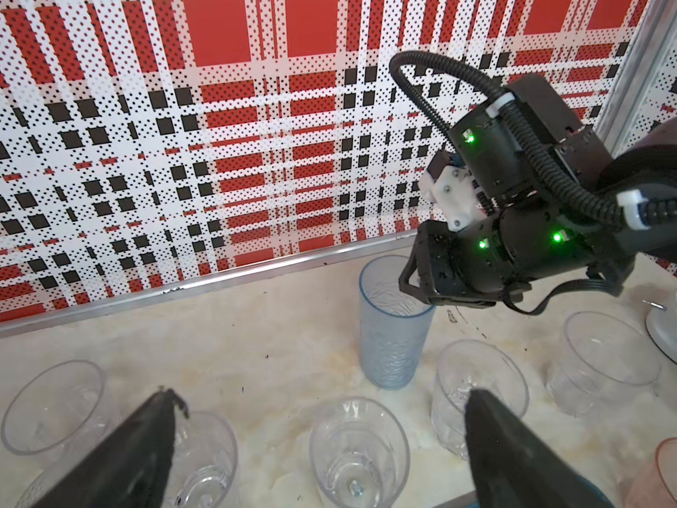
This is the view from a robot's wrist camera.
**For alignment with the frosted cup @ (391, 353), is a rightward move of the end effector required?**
yes

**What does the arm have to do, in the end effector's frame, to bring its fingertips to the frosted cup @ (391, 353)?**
7.9 cm to the right, 21.5 cm down and 21.3 cm forward

